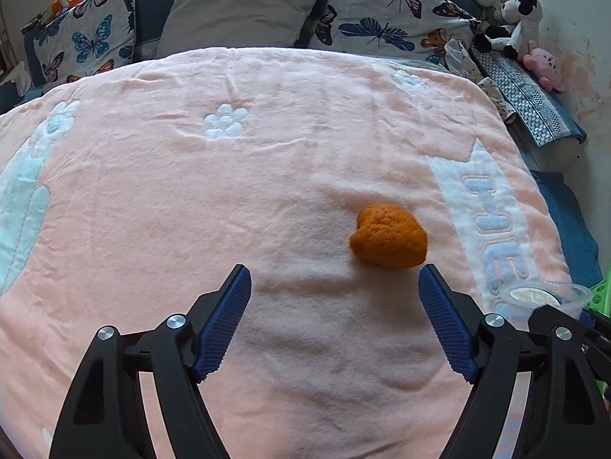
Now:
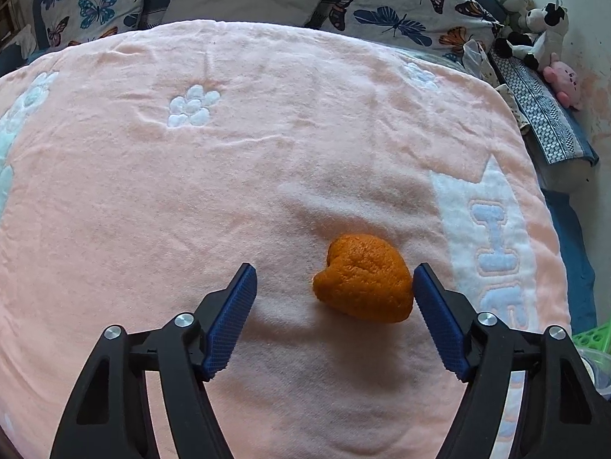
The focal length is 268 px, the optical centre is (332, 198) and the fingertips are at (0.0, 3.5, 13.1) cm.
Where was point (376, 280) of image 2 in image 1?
[396, 231]
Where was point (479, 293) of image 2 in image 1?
[480, 247]
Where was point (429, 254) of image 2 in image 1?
[434, 218]
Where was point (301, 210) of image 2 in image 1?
[332, 192]
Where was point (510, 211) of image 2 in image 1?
[498, 182]
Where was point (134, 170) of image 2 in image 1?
[184, 175]
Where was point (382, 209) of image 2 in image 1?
[393, 187]
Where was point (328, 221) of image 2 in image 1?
[353, 198]
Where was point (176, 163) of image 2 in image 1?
[223, 167]
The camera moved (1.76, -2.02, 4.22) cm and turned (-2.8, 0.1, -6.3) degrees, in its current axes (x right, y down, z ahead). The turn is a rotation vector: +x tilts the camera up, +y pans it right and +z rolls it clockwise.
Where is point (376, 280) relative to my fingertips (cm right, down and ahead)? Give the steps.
In image 1: (396, 231)
Lens distortion: small
Corrected for the turn = (396, 231) rotated by (2.8, -0.1, 6.3) degrees = (392, 225)
Disparity in y = 225 - 280 = -55 px
Pixels from centre = 225 - 198 = 27 px
Depth = (focal length * move down - pixels from centre * move ahead) / disparity = (268 * (-2.02) - 27 * 4.22) / (-55) = (-541.36 - 113.94) / (-55) = -655.3 / (-55) = 11.9 cm
Right of the camera: about 2.1 cm
Down from the camera: about 3.8 cm
From the fingertips = (right, down, depth) - fingertips = (2.1, 3.8, 11.9) - (0.0, 3.5, 13.1) = (2.1, 0.3, -1.2) cm
Would closing now pinch that exact spot? maybe
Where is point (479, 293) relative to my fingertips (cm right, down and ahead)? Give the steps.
In image 1: (480, 247)
Lens distortion: too large to triangulate
Estimated depth: about 15.0 cm
Right of the camera: about 9.7 cm
Down from the camera: about 6.3 cm
From the fingertips = (right, down, depth) - fingertips = (9.7, 6.3, 15.0) - (0.0, 3.5, 13.1) = (9.7, 2.8, 1.9) cm
Would closing now pinch that exact spot? no
